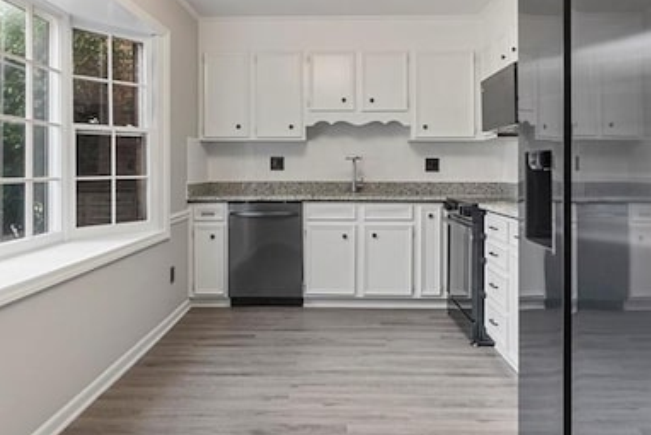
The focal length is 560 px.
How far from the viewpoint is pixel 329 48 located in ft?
15.7

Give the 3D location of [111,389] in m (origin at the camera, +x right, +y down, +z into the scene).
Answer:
(-1.11, 0.89, 2.97)

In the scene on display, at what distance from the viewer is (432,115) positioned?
4.75m

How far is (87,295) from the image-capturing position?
281cm

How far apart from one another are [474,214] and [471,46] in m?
1.76

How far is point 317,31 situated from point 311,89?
0.51 meters

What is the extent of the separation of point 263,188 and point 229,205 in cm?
57

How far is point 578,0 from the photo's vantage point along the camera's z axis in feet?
4.82

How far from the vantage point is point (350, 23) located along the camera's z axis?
4.76 metres

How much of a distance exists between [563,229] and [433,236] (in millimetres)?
2937

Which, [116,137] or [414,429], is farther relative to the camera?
[116,137]

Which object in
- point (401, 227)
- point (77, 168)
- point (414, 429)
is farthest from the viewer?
point (401, 227)

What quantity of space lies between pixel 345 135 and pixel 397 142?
0.48 m

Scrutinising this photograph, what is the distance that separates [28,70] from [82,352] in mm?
1479

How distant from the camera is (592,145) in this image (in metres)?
1.43

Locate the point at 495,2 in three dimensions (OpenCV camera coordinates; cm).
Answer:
(131, -166, 423)

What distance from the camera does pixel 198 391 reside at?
2.94 metres

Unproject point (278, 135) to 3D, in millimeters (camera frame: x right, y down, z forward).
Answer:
(-407, -718, 4829)

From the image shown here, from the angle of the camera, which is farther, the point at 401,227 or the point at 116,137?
the point at 401,227

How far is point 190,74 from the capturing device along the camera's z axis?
4.58m

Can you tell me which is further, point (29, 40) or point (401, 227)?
point (401, 227)

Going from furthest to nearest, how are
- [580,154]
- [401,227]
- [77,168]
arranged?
[401,227], [77,168], [580,154]

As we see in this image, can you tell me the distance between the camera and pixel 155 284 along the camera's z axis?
12.6ft
